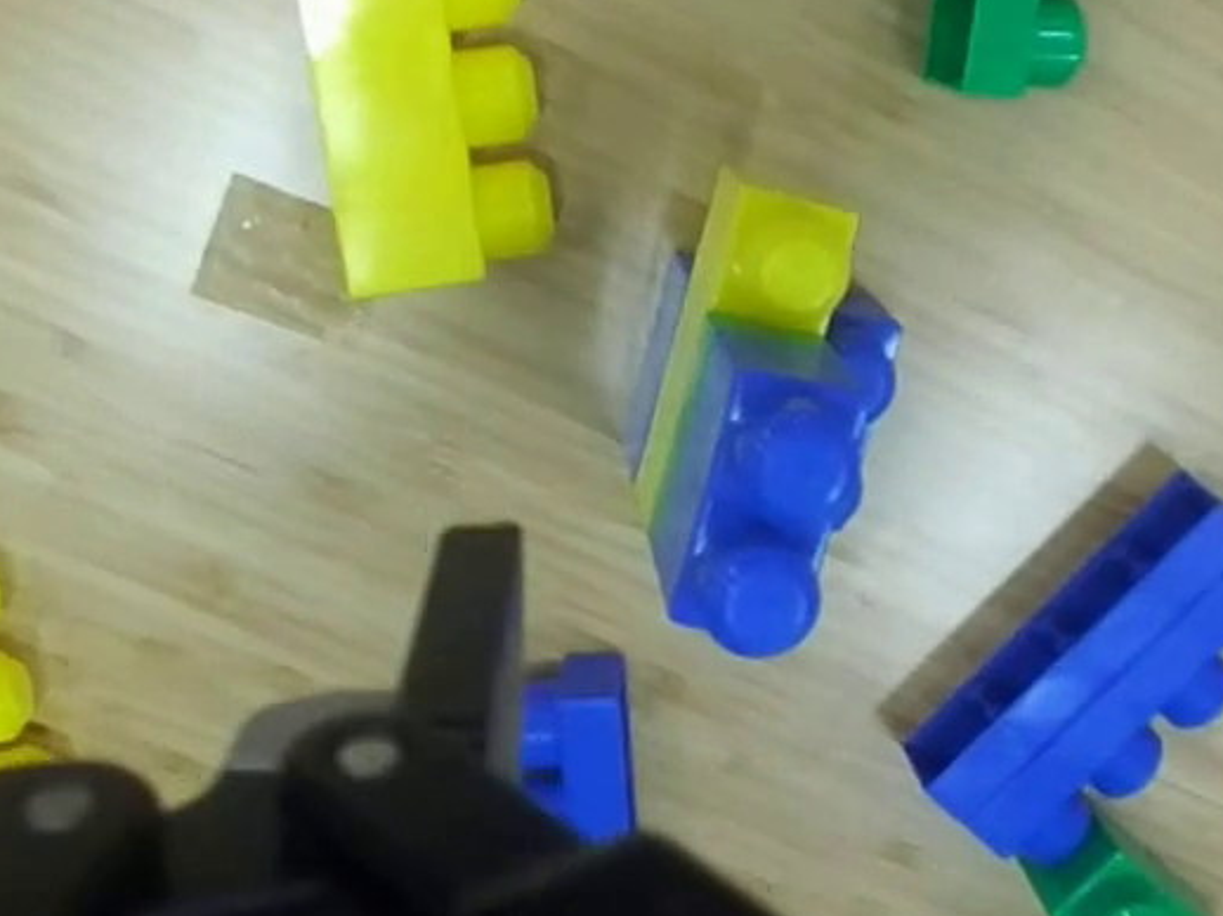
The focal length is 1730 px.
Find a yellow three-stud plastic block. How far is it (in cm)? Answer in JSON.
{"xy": [423, 102], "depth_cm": 46.0}
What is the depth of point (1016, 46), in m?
0.470
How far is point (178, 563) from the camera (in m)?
0.516
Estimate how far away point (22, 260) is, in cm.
48.6
